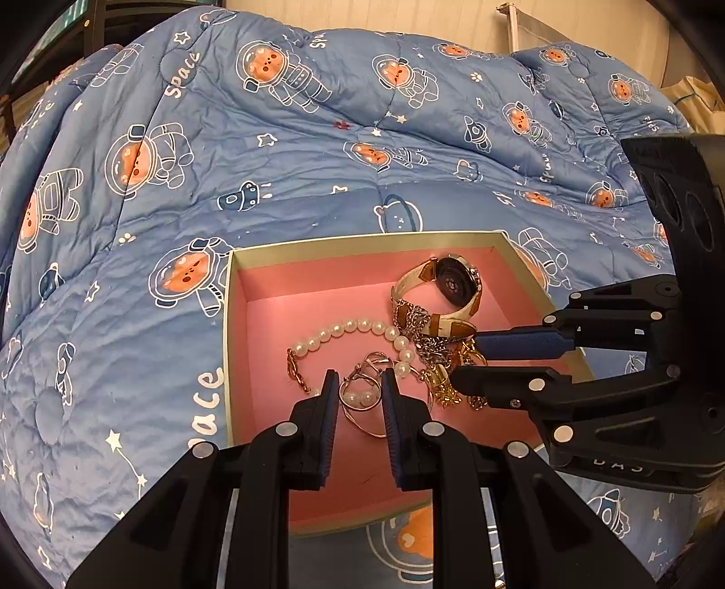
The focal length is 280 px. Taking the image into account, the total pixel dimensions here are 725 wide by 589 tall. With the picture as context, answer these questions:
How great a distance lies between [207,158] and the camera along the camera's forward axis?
242mm

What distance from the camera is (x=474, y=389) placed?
0.123 meters

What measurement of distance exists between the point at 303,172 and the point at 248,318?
0.192 metres

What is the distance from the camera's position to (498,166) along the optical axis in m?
0.374

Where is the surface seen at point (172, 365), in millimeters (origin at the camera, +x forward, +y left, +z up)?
(143, 120, -38)

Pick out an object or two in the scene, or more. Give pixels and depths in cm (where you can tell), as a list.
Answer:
- gold pendant (447,390)
- pink-lined box (236,317)
- cream strap (412,280): 20.0 cm
- silver chain (413,317)
- pearl bracelet (363,327)
- blue quilt (295,159): 28.6 cm

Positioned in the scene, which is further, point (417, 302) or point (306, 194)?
point (306, 194)

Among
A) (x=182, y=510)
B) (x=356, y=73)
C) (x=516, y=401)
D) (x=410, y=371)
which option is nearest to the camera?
(x=182, y=510)

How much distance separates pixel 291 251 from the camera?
159mm

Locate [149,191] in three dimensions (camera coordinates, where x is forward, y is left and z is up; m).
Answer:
(0.207, 0.220, 0.118)

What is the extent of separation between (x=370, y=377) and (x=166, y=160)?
291mm

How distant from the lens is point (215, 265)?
7.72 inches

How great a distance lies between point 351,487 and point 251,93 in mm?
392

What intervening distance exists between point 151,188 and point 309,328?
0.231 m

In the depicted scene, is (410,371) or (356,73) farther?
(356,73)

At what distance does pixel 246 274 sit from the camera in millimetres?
163

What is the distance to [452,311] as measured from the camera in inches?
7.79

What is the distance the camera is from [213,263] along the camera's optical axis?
0.197m
